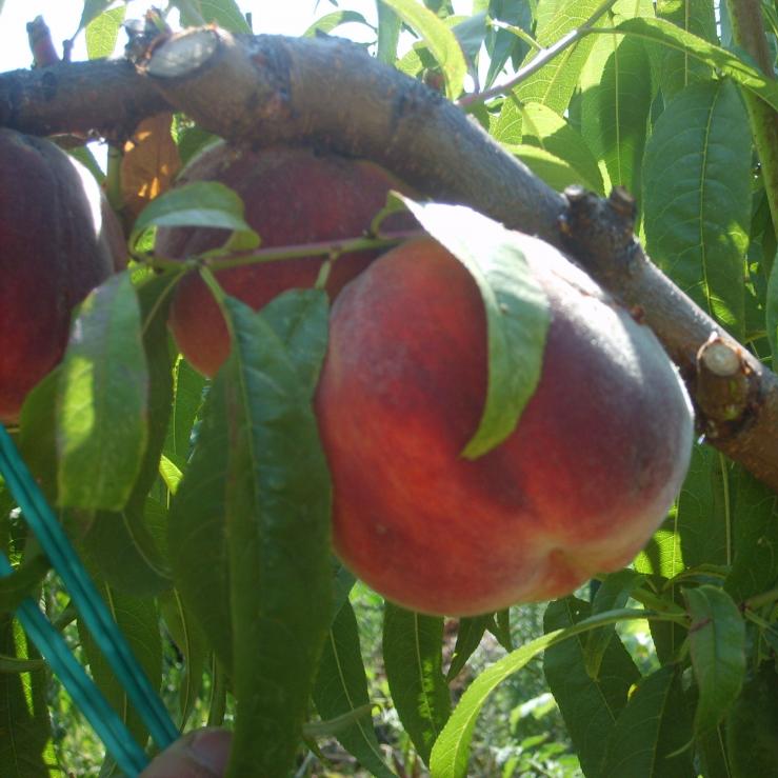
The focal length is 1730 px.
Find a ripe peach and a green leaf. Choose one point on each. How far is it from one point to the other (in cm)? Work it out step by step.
Ripe peach: at (517, 485), depth: about 36.7 cm
Green leaf: at (205, 531), depth: about 36.8 cm
Gap in the image plane: about 6.7 cm
Depth gap = 36.8 - 36.7 = 0.1 cm
Straight-line distance = sqrt(gap in the image plane^2 + depth gap^2) = sqrt(6.7^2 + 0.1^2) = 6.7 cm
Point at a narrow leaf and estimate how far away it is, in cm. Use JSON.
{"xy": [701, 198], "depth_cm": 53.8}
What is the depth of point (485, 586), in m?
0.38
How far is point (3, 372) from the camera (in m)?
0.42
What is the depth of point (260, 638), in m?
0.35
